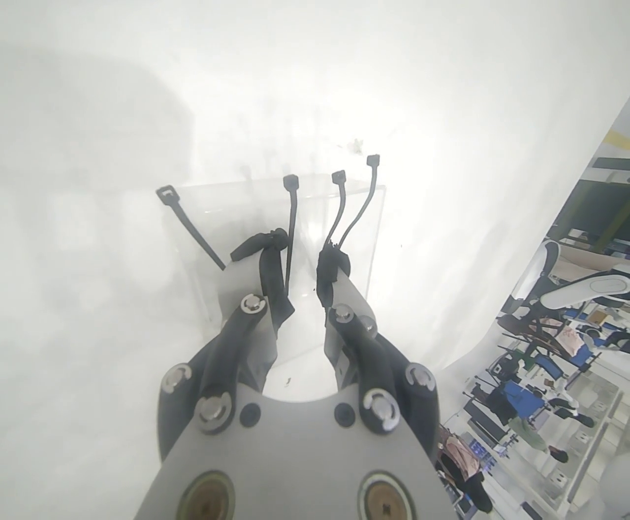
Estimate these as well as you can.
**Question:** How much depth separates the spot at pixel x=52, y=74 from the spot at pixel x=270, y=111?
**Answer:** In this image, the spot at pixel x=270, y=111 is behind the spot at pixel x=52, y=74 by roughly 35 mm.

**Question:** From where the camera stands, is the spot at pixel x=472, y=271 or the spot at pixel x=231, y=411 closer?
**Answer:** Between the spot at pixel x=231, y=411 and the spot at pixel x=472, y=271, the nearer to the camera turns out to be the spot at pixel x=231, y=411.

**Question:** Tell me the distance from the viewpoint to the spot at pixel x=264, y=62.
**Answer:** The distance from the camera to the spot at pixel x=264, y=62 comes out to 97 mm.

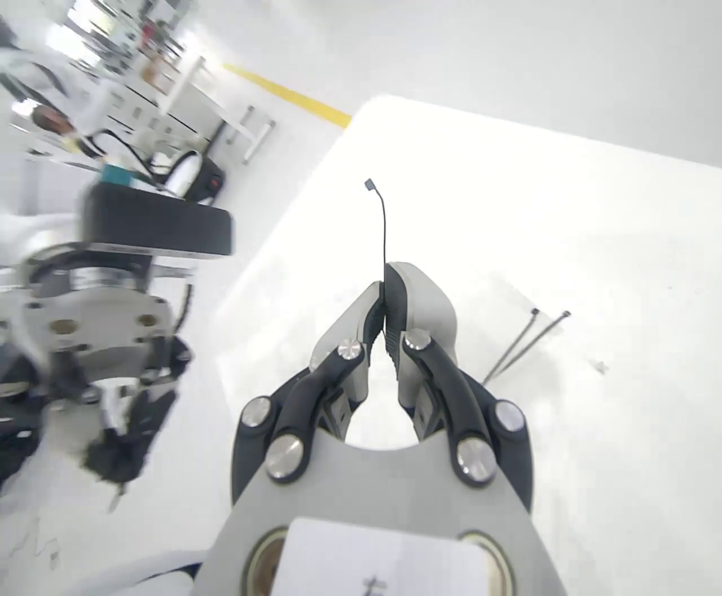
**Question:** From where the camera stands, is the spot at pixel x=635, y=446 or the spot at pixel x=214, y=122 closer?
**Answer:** Between the spot at pixel x=214, y=122 and the spot at pixel x=635, y=446, the nearer to the camera turns out to be the spot at pixel x=635, y=446.

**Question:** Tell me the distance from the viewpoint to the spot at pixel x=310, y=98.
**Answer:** The distance from the camera to the spot at pixel x=310, y=98 comes out to 2021 mm.

